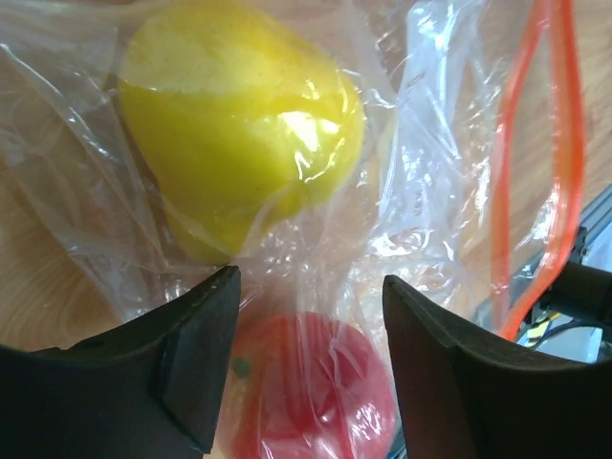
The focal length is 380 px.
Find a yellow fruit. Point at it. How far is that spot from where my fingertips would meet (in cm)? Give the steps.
Where the fingertips would meet: at (309, 279), depth ≈ 14.9 cm
Yellow fruit: at (243, 119), depth ≈ 9.1 cm
Ahead = object depth − fingertip depth = 9.1 − 14.9 = -5.8 cm
Right of the fingertips ≈ -1.6 cm
Down from the fingertips ≈ -4.6 cm
Distance = √(ahead² + right² + down²) = √((-5.8)² + (-1.6)² + (-4.6)²) = 7.6 cm
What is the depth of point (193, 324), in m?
0.094
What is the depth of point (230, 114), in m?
0.090
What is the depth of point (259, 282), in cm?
18.3
